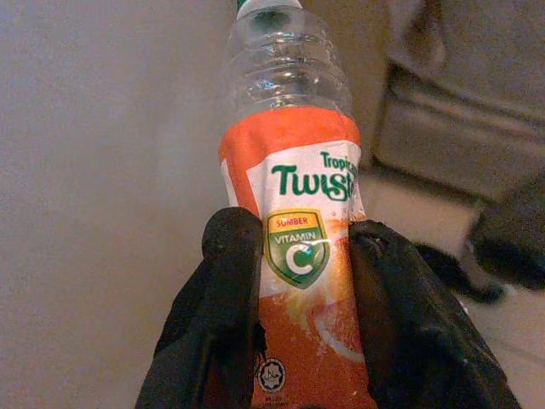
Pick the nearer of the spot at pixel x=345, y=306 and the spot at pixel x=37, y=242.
The spot at pixel x=345, y=306.

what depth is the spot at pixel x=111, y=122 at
About 26.3 cm.

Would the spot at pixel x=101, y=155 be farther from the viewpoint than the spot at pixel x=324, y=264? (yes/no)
Yes.

